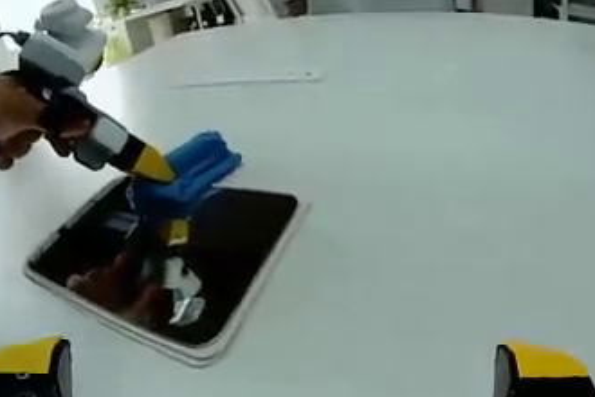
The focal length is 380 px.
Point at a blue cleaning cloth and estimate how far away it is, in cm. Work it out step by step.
Position in the image: (202, 161)
Edges: (141, 216), (225, 145)
Apparent size = sqrt((225 - 141)^2 + (216 - 145)^2) = 110 px
Real size: about 10.6 cm
Distance = focal length * real size / apparent size = 380 * 10.6 / 110 = 36.6 cm
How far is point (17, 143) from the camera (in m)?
0.298
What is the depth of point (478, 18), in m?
0.782
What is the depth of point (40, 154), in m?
0.530
